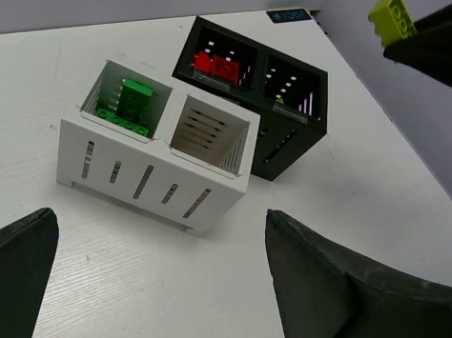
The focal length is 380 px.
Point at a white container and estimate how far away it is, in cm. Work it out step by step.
Pixel: (185, 172)
Opposite edges: (67, 111), (247, 180)
Size in the image = √((247 − 67)² + (180 − 111)²) = 193 px
True size ≈ 18.4 cm
Depth = focal length × true size ÷ size in the image = 380 × 18.4 ÷ 193 = 36.2 cm
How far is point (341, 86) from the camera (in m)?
0.70
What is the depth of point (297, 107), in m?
0.53
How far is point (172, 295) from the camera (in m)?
0.43
